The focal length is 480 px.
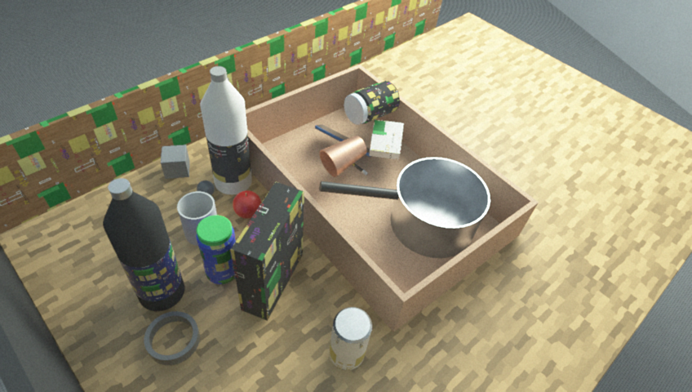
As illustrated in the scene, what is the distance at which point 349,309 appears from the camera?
827 millimetres

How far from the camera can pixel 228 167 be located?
106.1 cm

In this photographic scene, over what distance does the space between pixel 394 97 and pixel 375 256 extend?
1.318ft

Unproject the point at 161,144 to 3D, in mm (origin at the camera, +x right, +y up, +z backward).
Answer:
(-514, 144, -1341)

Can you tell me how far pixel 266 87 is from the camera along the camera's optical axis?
1.496 meters

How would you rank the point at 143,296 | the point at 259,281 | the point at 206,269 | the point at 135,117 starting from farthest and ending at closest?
the point at 135,117 > the point at 206,269 > the point at 143,296 > the point at 259,281

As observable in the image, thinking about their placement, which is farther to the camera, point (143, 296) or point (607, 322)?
point (607, 322)

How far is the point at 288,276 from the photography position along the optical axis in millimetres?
976

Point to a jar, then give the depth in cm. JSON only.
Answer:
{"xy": [371, 102], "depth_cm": 114.5}

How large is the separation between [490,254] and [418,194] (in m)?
0.225

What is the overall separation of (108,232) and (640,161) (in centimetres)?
132.4

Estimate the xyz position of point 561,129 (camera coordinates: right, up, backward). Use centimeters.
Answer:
(62.4, 19.2, -139.3)

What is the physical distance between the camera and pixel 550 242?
1.114 m

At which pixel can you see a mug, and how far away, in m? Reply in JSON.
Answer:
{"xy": [194, 209], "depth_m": 1.042}

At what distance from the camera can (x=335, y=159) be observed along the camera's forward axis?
110.0 centimetres

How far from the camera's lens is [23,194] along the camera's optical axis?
1144mm

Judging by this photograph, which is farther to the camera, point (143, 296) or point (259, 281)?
point (143, 296)

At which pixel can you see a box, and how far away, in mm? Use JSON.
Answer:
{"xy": [268, 250], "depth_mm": 789}

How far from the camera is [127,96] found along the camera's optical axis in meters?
1.179

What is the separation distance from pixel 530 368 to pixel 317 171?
640mm
